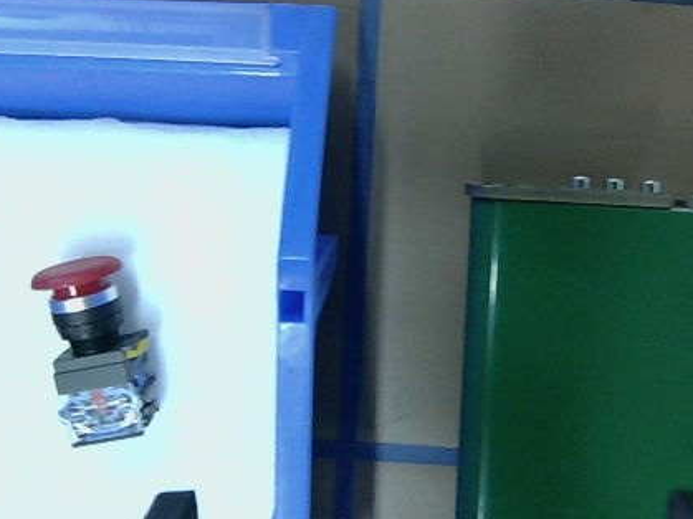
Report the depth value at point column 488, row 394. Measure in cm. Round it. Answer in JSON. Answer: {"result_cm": 32}
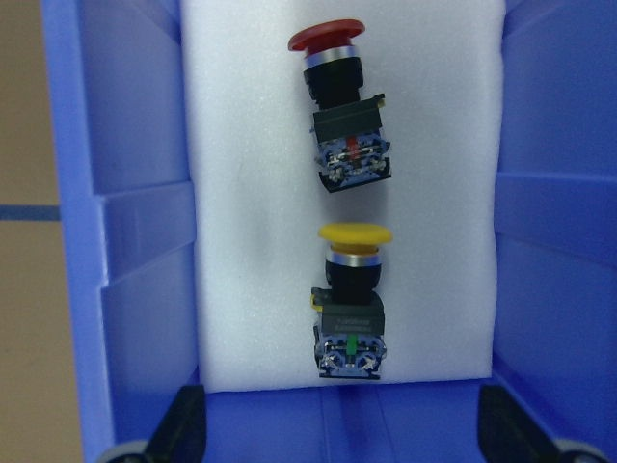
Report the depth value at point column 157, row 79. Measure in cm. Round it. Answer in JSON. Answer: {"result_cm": 20}
